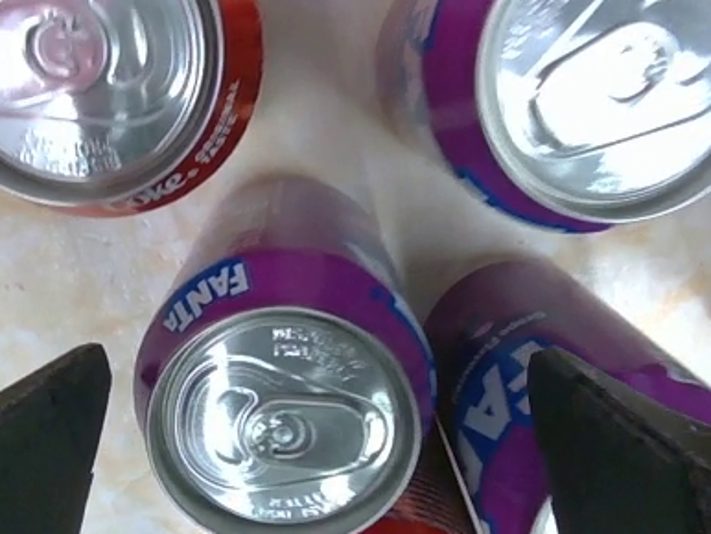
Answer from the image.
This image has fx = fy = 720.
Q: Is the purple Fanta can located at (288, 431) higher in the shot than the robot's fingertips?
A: no
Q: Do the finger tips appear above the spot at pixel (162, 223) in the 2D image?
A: no
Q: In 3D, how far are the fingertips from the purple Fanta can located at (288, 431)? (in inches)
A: 0.7 in
